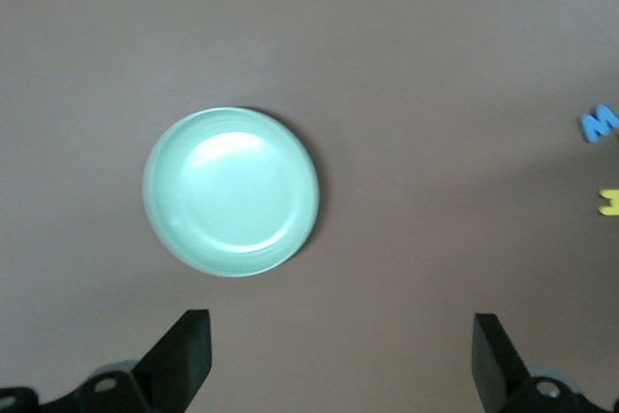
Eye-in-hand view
Q: Pushing it toward the image centre, which direction does the blue letter at (595, 127) go: right or left? Return JSON.
A: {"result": "left"}
Q: Gripper's leading side when heading for the blue letter at (595, 127), camera view: right or left? Return JSON.
A: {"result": "right"}
